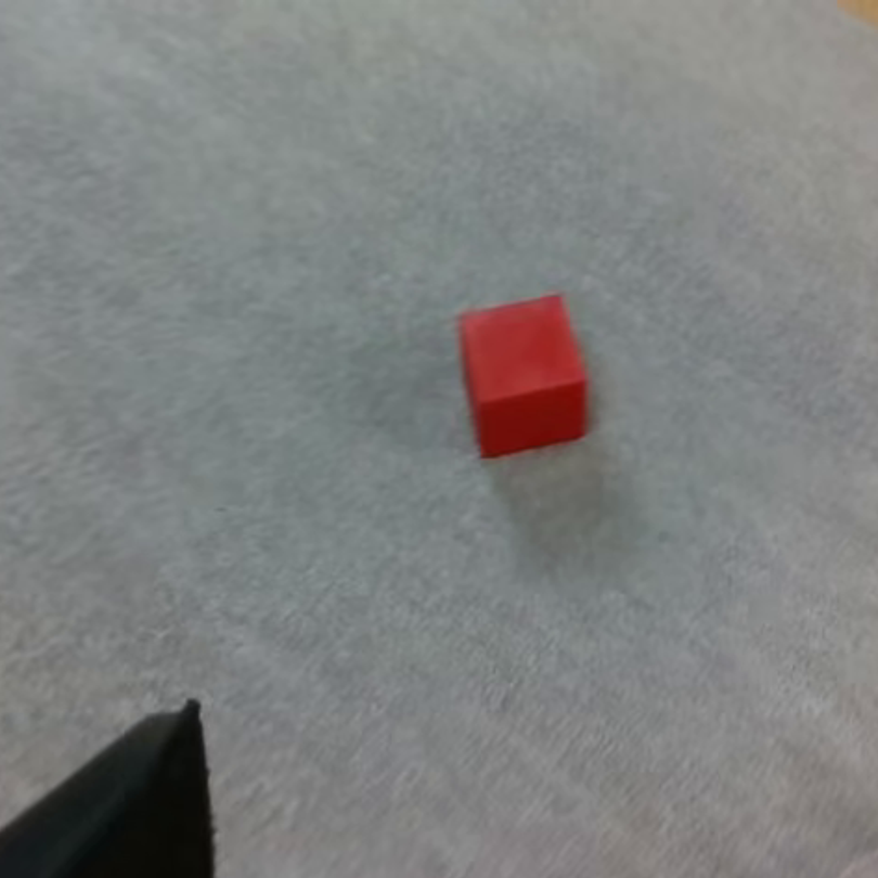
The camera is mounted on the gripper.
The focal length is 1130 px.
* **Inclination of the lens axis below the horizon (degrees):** 57 degrees
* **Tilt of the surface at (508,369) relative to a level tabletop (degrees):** 1 degree
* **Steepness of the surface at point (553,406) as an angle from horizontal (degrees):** 90 degrees
